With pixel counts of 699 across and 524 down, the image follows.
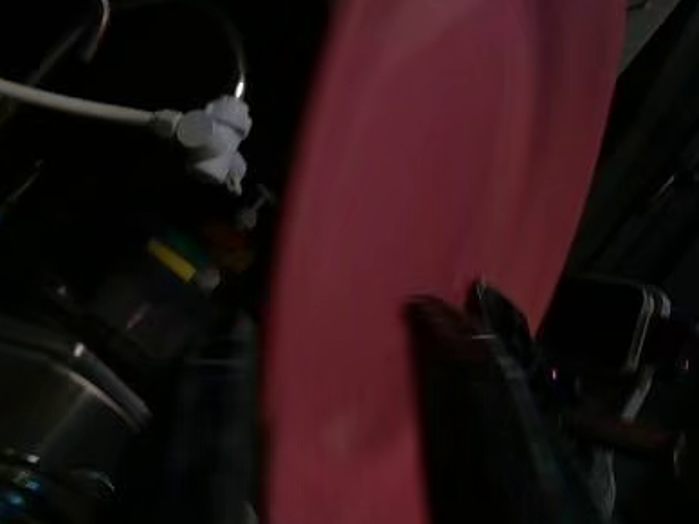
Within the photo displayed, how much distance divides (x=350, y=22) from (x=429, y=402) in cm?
5.0

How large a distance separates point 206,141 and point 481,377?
439 mm

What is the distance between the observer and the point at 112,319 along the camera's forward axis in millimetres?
868

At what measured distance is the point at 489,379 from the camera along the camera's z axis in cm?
8.3

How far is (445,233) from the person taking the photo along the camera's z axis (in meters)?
0.203

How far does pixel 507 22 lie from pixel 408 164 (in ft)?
0.183

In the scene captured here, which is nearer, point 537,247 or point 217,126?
point 537,247

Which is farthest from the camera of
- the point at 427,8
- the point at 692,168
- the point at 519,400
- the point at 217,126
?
the point at 692,168

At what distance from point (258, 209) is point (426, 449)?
94.2 cm

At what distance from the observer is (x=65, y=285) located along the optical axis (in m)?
0.783

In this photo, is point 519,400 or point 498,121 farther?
point 498,121

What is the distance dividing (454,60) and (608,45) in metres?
0.081

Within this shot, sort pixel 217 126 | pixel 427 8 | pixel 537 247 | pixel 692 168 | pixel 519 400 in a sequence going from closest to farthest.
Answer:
1. pixel 519 400
2. pixel 427 8
3. pixel 537 247
4. pixel 217 126
5. pixel 692 168

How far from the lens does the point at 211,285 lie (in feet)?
3.194

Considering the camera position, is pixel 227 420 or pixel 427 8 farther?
pixel 427 8

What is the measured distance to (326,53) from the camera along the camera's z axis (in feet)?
0.309

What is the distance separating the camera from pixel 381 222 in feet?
0.517

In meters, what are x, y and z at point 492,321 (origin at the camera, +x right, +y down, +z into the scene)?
(0.043, 0.018, 0.230)

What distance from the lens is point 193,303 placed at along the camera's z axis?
90.7 cm

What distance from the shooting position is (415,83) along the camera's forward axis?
16.0 cm

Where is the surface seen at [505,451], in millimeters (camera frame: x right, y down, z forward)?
(15, 18, 74)

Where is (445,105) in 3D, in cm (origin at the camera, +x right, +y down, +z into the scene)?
(2.3, -3.8, 18.0)

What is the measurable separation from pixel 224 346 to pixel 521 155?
172mm
